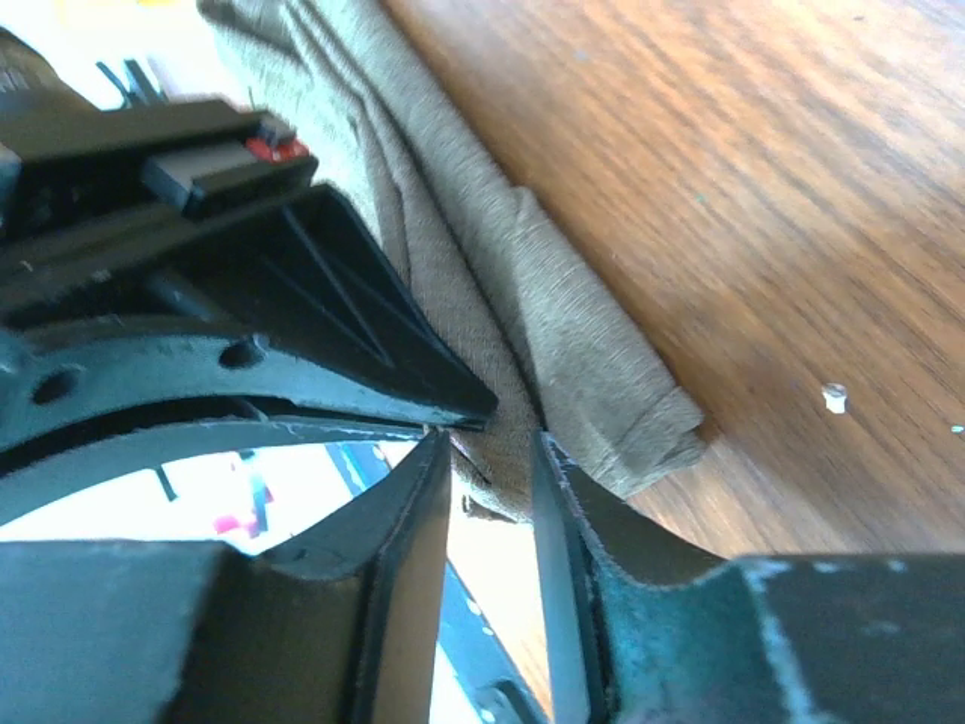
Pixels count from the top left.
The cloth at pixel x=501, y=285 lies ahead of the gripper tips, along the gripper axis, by 1.8 in.
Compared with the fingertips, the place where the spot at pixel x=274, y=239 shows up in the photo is higher.
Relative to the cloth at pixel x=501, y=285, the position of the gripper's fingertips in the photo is lower.
